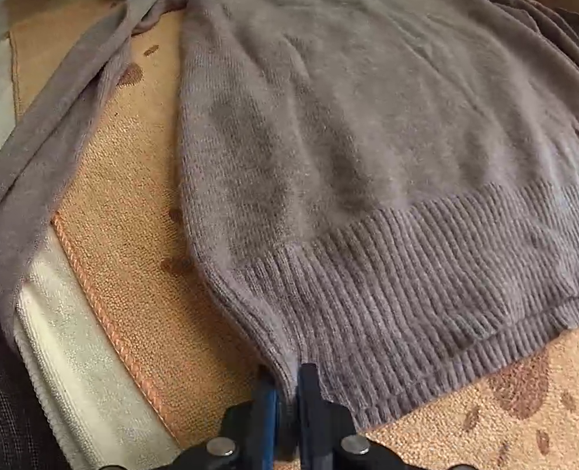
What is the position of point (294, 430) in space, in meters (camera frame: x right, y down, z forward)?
(0.002, 0.061, 0.101)

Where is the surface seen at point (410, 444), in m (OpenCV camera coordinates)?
(0.045, 0.074, 0.109)

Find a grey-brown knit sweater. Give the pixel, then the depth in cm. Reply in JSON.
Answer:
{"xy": [379, 137], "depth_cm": 16.9}

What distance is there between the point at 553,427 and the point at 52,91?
33.1 cm

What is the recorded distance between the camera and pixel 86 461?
0.10 meters

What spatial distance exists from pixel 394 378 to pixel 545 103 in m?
0.24

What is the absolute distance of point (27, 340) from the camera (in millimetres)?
121

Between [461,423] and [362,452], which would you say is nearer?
[362,452]

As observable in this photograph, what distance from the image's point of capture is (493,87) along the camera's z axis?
0.677ft

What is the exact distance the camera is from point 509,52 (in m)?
0.24

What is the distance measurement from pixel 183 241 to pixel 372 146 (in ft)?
0.32

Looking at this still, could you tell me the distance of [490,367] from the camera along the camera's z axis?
0.12 m

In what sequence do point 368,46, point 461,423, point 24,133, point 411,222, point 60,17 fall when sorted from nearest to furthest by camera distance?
point 461,423 → point 411,222 → point 24,133 → point 368,46 → point 60,17

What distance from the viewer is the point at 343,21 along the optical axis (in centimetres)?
22.5

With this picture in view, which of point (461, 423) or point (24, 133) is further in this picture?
point (24, 133)

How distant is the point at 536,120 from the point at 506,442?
20.2cm

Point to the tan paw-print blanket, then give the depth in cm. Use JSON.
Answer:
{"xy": [553, 441], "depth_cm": 10.5}

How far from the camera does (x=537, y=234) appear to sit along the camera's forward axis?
0.15 metres

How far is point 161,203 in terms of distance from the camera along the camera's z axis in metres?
0.15
